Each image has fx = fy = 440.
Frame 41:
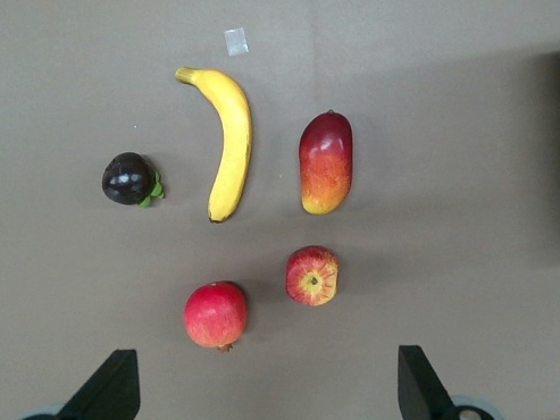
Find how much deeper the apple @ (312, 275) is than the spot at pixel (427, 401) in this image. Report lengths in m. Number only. 0.41
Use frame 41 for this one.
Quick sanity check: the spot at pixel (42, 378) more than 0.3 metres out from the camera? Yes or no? yes
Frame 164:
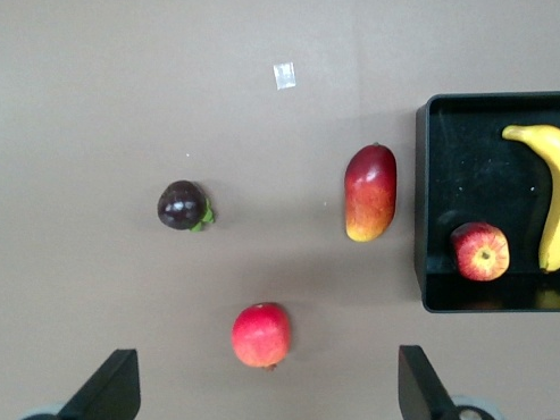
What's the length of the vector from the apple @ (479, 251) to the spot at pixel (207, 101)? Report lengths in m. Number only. 0.38
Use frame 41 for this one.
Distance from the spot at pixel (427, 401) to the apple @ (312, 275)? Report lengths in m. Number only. 0.41
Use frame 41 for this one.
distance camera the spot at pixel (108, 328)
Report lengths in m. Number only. 0.61
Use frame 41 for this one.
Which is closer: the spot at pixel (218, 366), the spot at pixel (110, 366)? spot at pixel (110, 366)
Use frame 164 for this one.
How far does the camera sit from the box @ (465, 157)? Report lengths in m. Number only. 0.54
